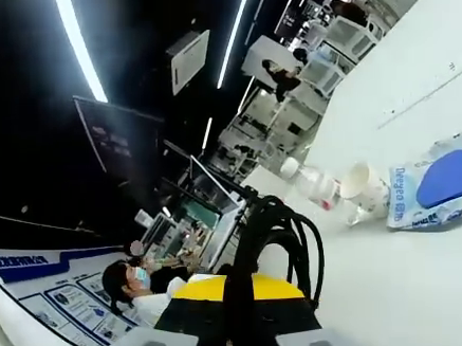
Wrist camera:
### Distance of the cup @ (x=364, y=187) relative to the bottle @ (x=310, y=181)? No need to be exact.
Roughly 10 cm.

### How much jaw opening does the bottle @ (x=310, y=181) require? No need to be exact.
My estimate is 5 cm.

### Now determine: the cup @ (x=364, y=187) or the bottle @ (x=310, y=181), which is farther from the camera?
The bottle is deeper.

